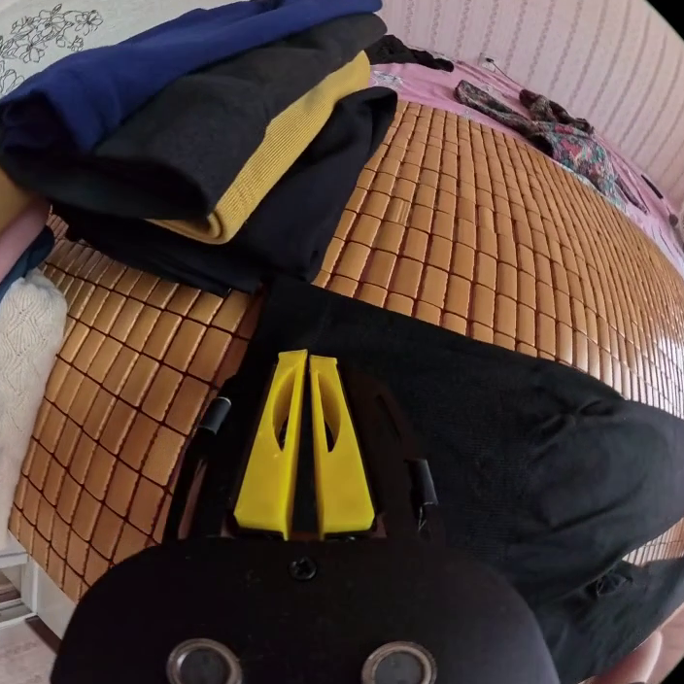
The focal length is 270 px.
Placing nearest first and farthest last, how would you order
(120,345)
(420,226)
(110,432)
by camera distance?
(110,432) < (120,345) < (420,226)

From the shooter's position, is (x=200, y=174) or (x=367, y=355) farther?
(x=367, y=355)

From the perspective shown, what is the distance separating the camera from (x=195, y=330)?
7.75 inches

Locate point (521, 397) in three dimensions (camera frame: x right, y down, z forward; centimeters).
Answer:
(14.6, 4.3, 19.3)

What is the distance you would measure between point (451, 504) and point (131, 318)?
301mm

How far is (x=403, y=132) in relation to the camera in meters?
0.358

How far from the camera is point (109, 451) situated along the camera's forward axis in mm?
151

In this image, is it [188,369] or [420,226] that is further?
[420,226]

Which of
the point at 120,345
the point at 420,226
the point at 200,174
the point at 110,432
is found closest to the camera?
the point at 200,174

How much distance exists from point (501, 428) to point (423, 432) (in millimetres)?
65

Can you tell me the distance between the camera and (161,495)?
0.480ft

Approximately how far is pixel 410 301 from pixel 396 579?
206 millimetres

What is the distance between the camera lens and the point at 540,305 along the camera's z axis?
0.789 feet

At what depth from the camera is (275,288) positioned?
0.212 m

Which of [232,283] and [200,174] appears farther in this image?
[232,283]

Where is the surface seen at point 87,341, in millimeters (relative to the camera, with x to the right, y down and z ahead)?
(-235, -3, 184)

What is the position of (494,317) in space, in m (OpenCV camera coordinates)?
(0.140, -0.023, 0.231)

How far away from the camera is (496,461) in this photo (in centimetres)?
17.2

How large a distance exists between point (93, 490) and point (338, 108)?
0.347 meters

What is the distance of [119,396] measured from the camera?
0.169 m

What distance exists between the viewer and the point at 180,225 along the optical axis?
12.8 cm

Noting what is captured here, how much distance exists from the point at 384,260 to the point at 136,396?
24.0cm

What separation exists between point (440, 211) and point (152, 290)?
12.15 inches
